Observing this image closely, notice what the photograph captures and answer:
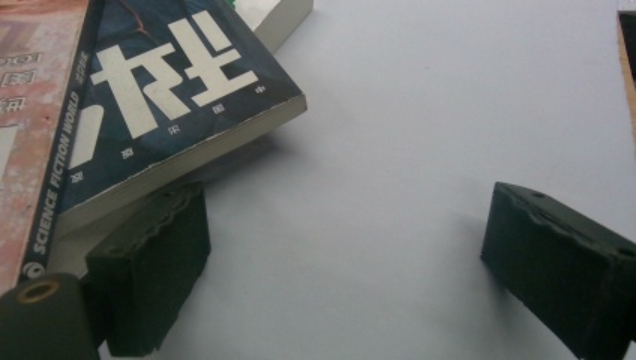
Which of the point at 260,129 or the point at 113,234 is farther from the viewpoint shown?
the point at 260,129

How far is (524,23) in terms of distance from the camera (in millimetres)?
147

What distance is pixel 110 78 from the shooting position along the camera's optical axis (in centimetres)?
9.8

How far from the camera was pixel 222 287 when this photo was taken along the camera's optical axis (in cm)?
9.5

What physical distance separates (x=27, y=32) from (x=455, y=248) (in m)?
0.146

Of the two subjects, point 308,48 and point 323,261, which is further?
point 308,48

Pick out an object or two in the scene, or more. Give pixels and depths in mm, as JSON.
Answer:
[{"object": "dark science fiction magazine", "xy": [173, 96], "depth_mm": 94}]

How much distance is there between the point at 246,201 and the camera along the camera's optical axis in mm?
108

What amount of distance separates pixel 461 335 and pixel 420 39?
0.117 m

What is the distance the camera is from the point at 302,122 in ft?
0.402

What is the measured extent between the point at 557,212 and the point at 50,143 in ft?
0.389

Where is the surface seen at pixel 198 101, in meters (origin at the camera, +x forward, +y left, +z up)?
(0.093, 0.034, 0.022)

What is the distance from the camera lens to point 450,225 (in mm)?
103

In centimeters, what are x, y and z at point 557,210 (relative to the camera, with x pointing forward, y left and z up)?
(7.0, -5.2, -0.7)

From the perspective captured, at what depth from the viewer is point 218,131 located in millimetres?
88

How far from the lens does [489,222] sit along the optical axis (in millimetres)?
84

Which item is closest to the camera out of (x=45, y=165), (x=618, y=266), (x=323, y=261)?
(x=618, y=266)

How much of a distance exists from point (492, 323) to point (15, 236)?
0.385 ft
